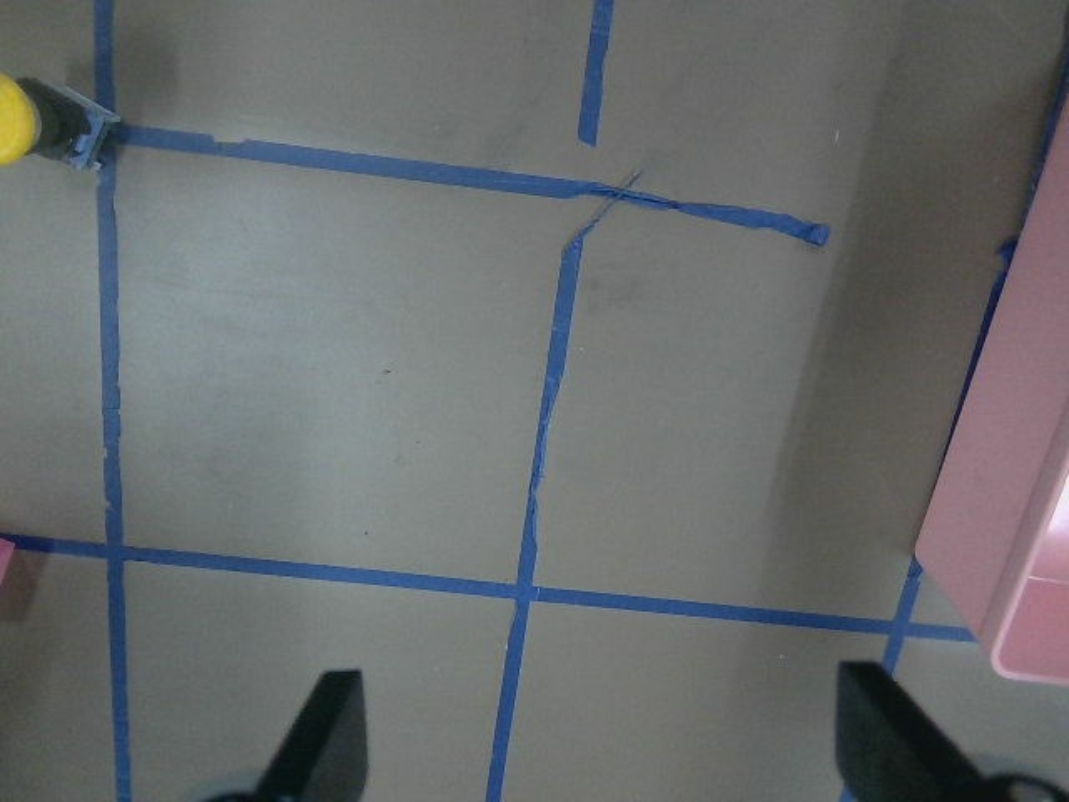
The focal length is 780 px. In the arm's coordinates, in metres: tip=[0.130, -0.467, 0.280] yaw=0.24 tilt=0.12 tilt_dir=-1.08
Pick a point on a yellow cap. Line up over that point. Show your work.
Yellow cap: pixel (17, 107)
Spot straight below the gripper: (546, 394)
Gap right in the image: about -0.219 m
Gap up in the image: about 0.146 m
Image right, in the arm's axes = (cos(yaw), sin(yaw)) = (cos(0.24), sin(0.24)) = (0.971, 0.238)
Image up, in the arm's axes = (-sin(yaw), cos(yaw)) = (-0.238, 0.971)
Move = gap right * image right + gap up * image up = -0.219 * (0.971, 0.238) + 0.146 * (-0.238, 0.971) = (-0.247, 0.090) m
Goal = tip + move = (0.130, -0.467) + (-0.247, 0.090) = (-0.117, -0.377) m
Length of the move = sqrt((-0.247)^2 + 0.090^2) = 0.263 m
Lined up already (within 0.02 m)? 0.263 >= 0.02, so no
